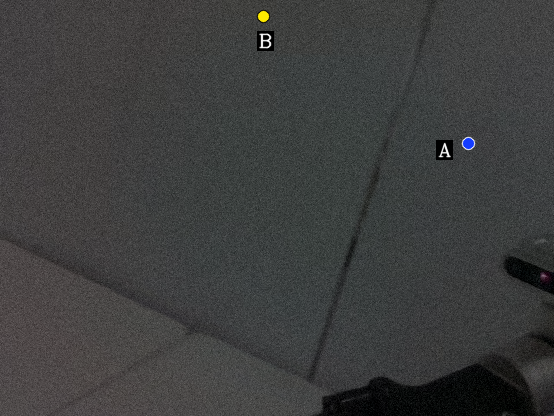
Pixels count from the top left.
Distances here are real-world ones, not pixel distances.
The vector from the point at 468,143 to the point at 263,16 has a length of 301 mm.
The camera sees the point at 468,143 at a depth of 620 mm.
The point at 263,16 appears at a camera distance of 679 mm.
